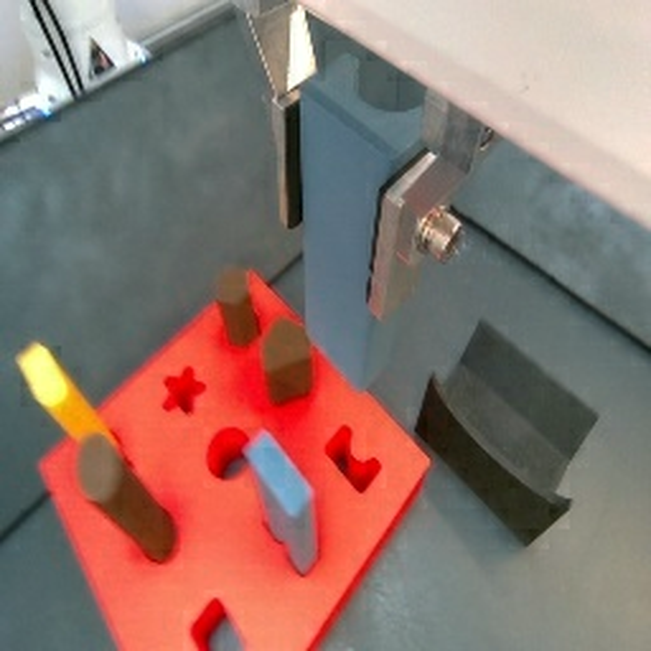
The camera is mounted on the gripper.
From where the camera is, is the surface at (67,321) the more distant one compared to the surface at (143,530)?
A. No
B. Yes
B
Looking at this photo, what's the depth of the surface at (545,359)?
A. 42.1 centimeters
B. 23.1 centimeters
A
Determine the additional camera distance of the surface at (637,326) over the surface at (464,75).
A. 34.6 centimeters
B. 69.6 centimeters
A
Kindly provide the distance between the surface at (143,530) and the surface at (637,326).
A. 23.1 centimeters
B. 104.2 centimeters
C. 10.9 centimeters
D. 49.1 centimeters
D
Check whether the surface at (425,39) lies at a greater depth than the surface at (222,146).
A. No
B. Yes
A
